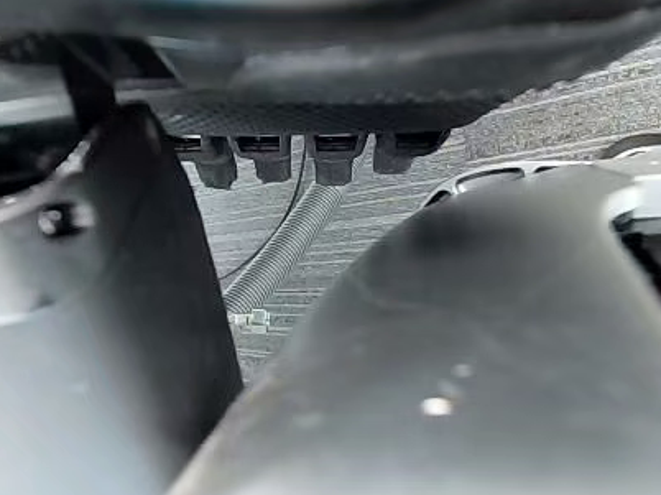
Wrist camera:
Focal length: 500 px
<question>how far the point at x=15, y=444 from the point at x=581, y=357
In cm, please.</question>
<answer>6.7</answer>
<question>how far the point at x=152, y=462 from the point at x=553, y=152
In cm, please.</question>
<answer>60.1</answer>
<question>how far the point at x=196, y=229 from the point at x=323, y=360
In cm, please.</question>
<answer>2.6</answer>
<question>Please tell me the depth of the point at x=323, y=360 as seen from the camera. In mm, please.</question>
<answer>71</answer>
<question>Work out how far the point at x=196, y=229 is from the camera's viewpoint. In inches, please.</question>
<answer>2.7</answer>
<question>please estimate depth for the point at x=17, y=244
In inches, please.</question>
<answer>1.8</answer>
